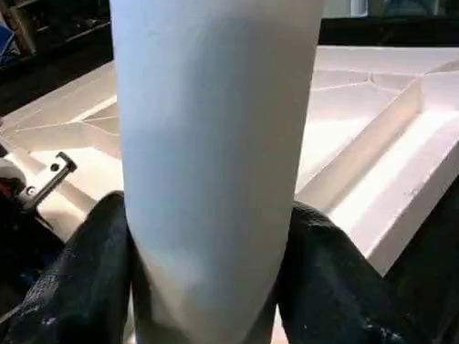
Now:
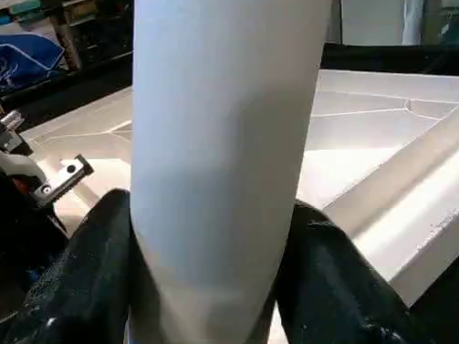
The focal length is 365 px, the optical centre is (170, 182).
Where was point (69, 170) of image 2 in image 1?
[53, 169]
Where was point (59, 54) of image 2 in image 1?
[9, 38]
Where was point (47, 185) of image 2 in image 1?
[32, 186]
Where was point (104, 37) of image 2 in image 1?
[56, 18]
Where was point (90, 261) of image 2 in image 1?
on the gripper
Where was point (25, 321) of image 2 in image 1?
on the gripper
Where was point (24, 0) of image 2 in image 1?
out of view
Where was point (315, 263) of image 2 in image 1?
on the gripper
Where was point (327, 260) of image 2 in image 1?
on the gripper
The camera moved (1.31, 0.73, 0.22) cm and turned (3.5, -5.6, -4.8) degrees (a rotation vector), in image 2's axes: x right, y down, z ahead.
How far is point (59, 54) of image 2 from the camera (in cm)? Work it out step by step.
In image 1: (9, 38)
Lens distortion: small
Without the rotation = (9, 38) rotated by (-3.5, 5.6, 4.8) degrees = (64, 57)
Shift in x = 64 − 59 = 5 px, too small to triangulate
Depth ≈ 109.1 cm
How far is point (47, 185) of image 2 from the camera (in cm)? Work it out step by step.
In image 1: (32, 186)
Lens distortion: small
Without the rotation = (32, 186) rotated by (-3.5, 5.6, 4.8) degrees = (70, 198)
Shift in x = 70 − 47 = 23 px
Pixels from centre = 70 − 170 = -100 px
Depth = (focal length × move right − pixels from centre × move ahead) / shift = (365 × 1.31 − (-100) × 0.22) / 23 = (478.15 − (-22)) / 23 = 500.15 / 23 = 21.7 cm
